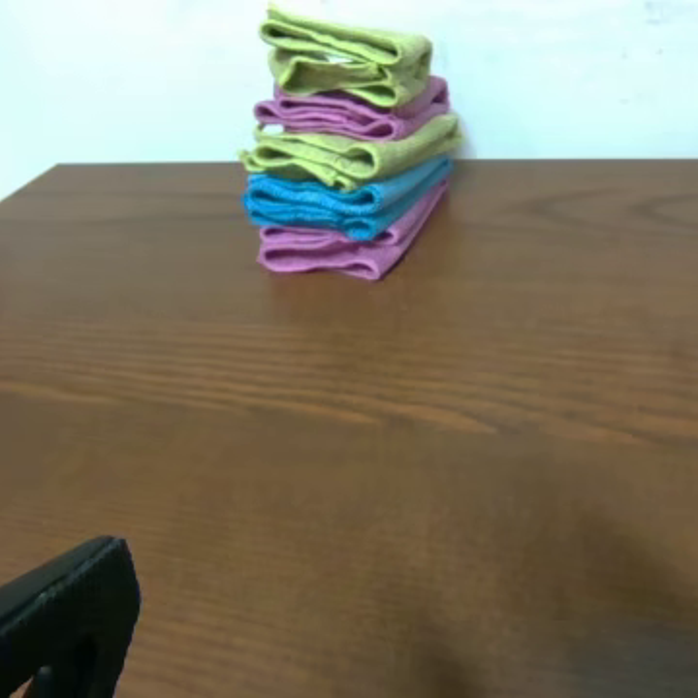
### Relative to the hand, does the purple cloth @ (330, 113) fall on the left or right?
Left

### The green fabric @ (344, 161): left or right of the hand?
Left

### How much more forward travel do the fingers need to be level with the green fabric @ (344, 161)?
36.9 cm

